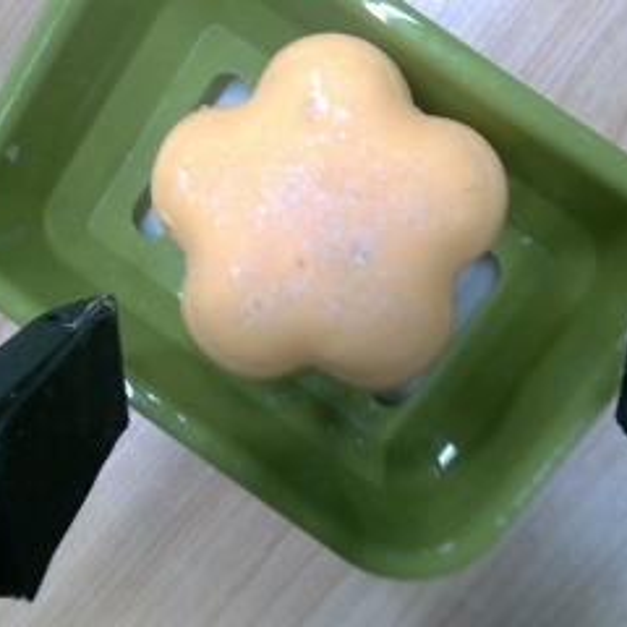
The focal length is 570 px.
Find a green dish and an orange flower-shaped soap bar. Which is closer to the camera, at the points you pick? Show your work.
Green dish: pixel (408, 479), depth ~ 12.7 cm
Orange flower-shaped soap bar: pixel (330, 192), depth ~ 9.3 cm
Comparison: 9.3 < 12.7
Closer: orange flower-shaped soap bar
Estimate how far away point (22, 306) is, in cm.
11.2
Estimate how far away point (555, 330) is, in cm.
11.9
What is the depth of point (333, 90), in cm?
9.2
